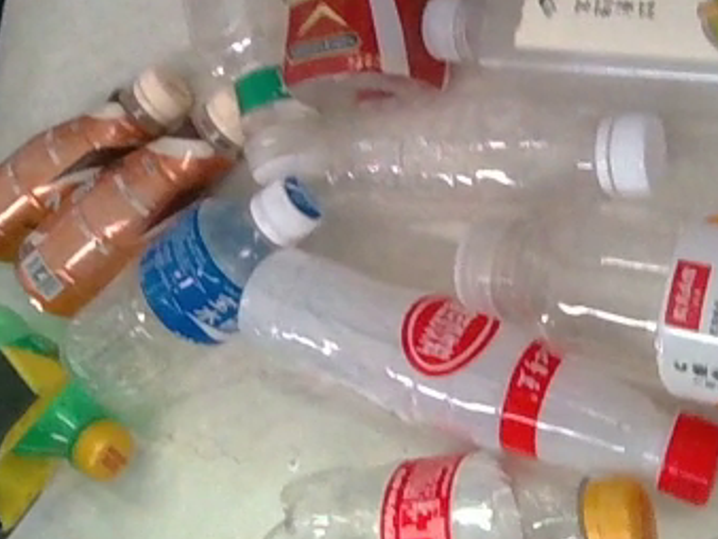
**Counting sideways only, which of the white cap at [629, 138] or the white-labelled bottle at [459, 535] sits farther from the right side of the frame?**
The white-labelled bottle.

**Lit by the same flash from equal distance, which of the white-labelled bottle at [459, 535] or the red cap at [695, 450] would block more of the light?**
The white-labelled bottle.

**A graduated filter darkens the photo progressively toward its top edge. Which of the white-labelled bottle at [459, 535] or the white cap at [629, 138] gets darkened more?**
The white cap.

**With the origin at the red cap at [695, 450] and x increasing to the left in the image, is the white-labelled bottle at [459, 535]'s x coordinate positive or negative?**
Positive.

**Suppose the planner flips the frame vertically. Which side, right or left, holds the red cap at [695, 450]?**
Right.

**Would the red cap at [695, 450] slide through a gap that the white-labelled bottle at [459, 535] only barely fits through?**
Yes.

